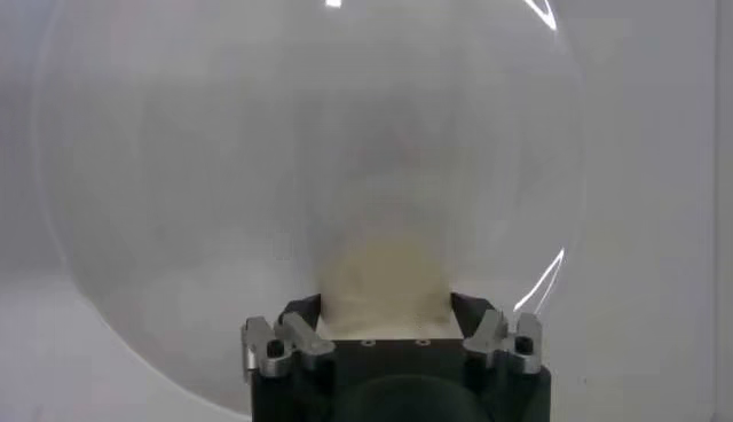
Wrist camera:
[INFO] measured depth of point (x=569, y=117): 10.2 inches.
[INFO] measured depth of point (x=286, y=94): 8.5 inches.
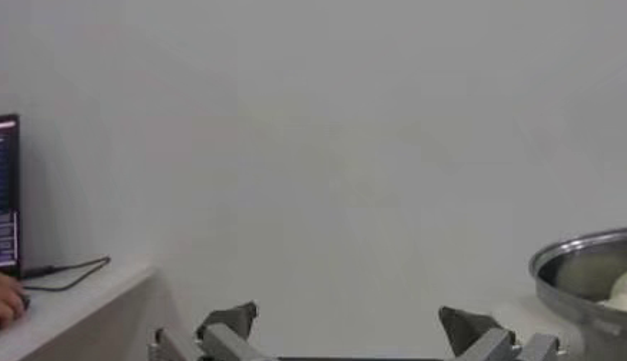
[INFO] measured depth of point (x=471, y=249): 26.6 inches.
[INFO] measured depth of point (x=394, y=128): 26.7 inches.
